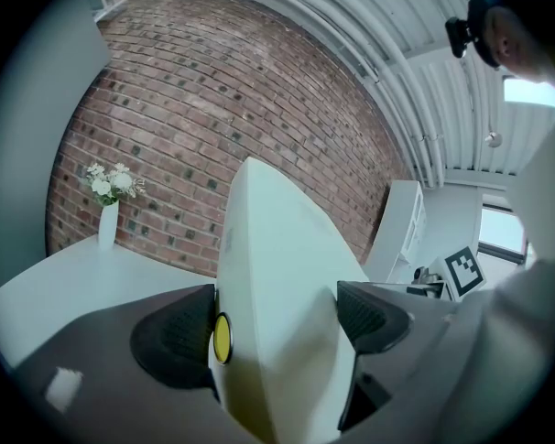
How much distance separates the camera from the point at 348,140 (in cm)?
81.3

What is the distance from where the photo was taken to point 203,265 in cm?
58.7

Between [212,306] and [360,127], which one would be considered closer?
[212,306]

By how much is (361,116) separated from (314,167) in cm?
71.0

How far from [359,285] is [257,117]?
0.73 meters

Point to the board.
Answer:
(274, 288)

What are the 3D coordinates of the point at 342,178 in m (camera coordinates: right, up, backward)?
(0.429, 0.293, -0.843)

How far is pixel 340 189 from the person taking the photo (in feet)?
2.81

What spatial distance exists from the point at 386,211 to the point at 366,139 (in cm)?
65.5

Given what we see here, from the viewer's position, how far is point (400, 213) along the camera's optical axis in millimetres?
939

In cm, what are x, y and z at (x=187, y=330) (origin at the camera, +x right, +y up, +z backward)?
(-4.7, -5.7, -5.4)

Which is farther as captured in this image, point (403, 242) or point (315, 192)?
point (403, 242)

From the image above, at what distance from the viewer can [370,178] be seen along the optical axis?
3.258ft

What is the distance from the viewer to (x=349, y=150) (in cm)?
83.2

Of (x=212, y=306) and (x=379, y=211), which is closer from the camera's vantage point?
(x=212, y=306)

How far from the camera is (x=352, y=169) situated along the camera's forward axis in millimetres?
876

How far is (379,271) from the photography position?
37.20 inches

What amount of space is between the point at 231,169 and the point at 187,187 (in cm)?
19.8
